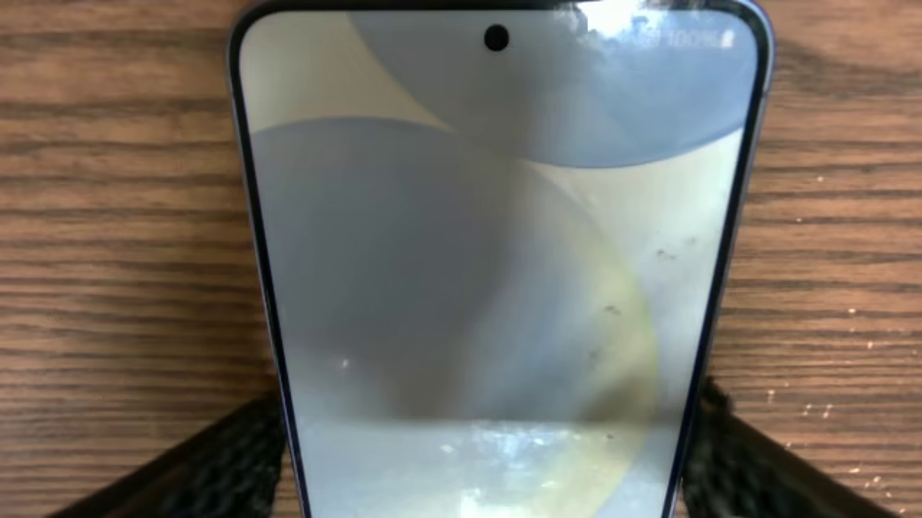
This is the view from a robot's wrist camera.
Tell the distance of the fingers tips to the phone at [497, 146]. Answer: Roughly 57mm.
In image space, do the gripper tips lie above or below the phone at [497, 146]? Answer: Below.
